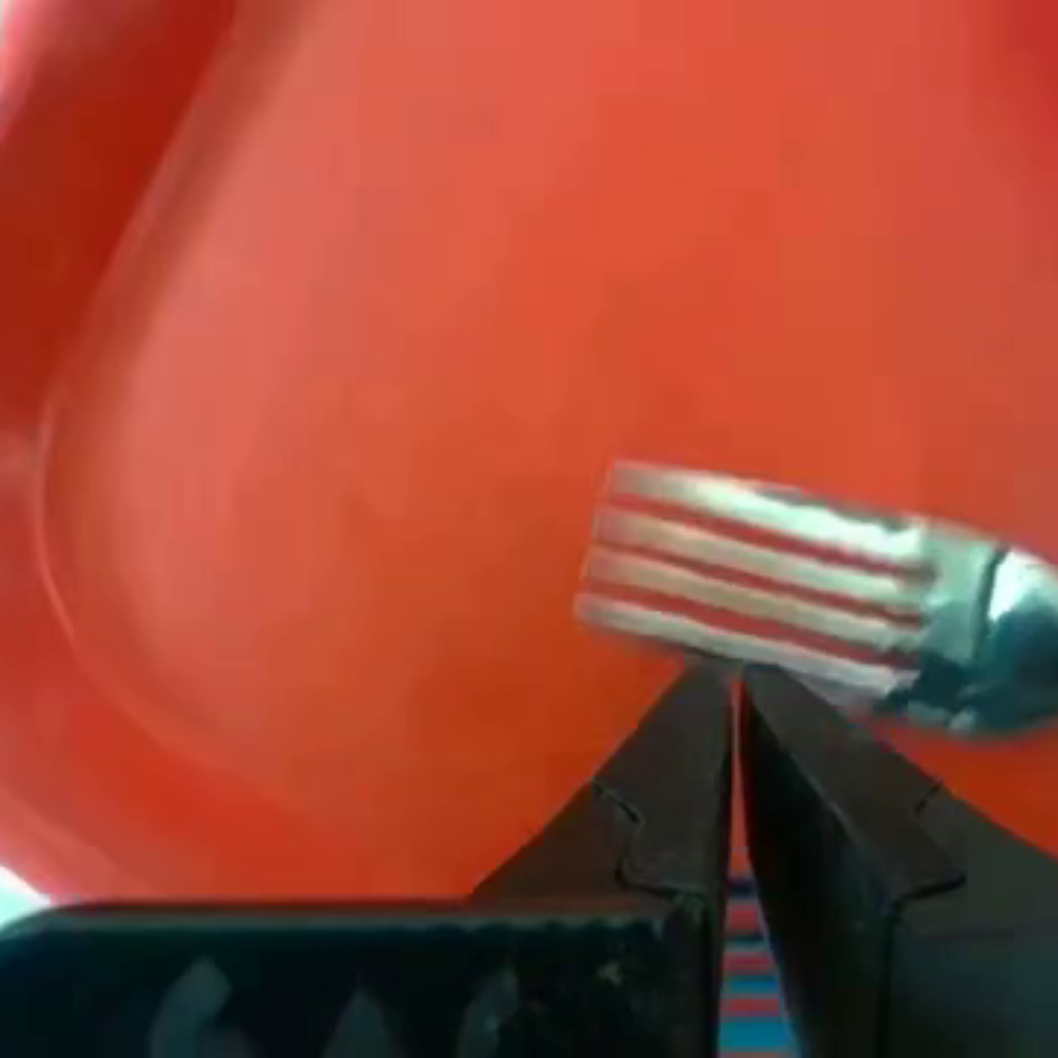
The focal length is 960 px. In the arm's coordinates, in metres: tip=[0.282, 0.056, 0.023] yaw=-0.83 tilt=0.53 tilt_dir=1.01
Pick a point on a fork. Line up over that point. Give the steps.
Fork: at (909, 612)
Where the gripper would land: (754, 701)
Offset right in the image: about 0.024 m
Offset up in the image: about 0.013 m
Image right, in the arm's axes = (cos(yaw), sin(yaw)) = (cos(-0.83), sin(-0.83)) = (0.675, -0.738)
Image up, in the arm's axes = (-sin(yaw), cos(yaw)) = (0.738, 0.675)
Move = offset right * image right + offset up * image up = 0.024 * (0.675, -0.738) + 0.013 * (0.738, 0.675) = (0.026, -0.009) m
Target = tip + move = (0.282, 0.056) + (0.026, -0.009) = (0.308, 0.047) m
Length of the move = sqrt(0.026^2 + (-0.009)^2) = 0.028 m
Lined up already (within 0.02 m)? 0.028 >= 0.02, so no
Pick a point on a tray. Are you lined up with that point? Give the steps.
Tray: at (339, 263)
Where the gripper would land: (754, 701)
Offset right in the image: about -0.070 m
Offset up in the image: about 0.076 m
Image right, in the arm's axes = (cos(yaw), sin(yaw)) = (cos(-0.83), sin(-0.83)) = (0.675, -0.738)
Image up, in the arm's axes = (-sin(yaw), cos(yaw)) = (0.738, 0.675)
Move = offset right * image right + offset up * image up = -0.070 * (0.675, -0.738) + 0.076 * (0.738, 0.675) = (0.009, 0.103) m
Target = tip + move = (0.282, 0.056) + (0.009, 0.103) = (0.291, 0.159) m
Length of the move = sqrt(0.009^2 + 0.103^2) = 0.103 m
Lined up (within 0.02 m)? 0.103 >= 0.02, so no
